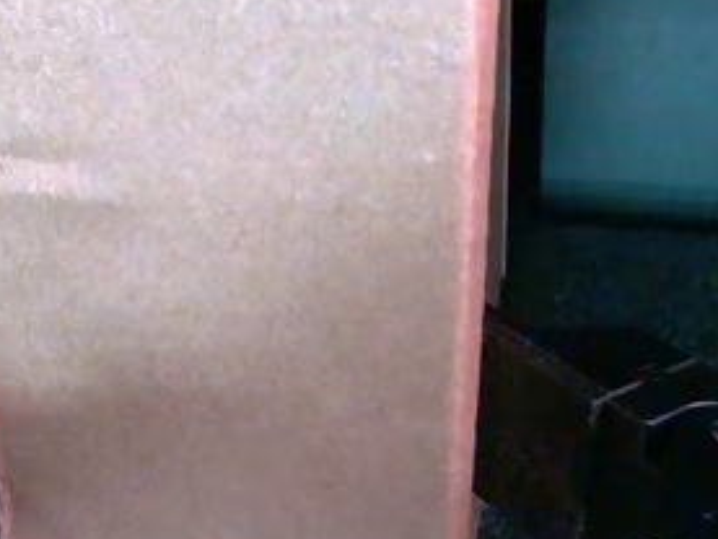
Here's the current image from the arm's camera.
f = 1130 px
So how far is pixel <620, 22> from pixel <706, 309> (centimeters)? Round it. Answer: About 10 cm
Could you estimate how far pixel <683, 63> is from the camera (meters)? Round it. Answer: About 0.40 m
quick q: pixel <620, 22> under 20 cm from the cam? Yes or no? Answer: No
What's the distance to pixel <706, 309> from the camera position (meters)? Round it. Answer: About 0.38 m
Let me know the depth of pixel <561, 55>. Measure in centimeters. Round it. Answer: About 41 cm
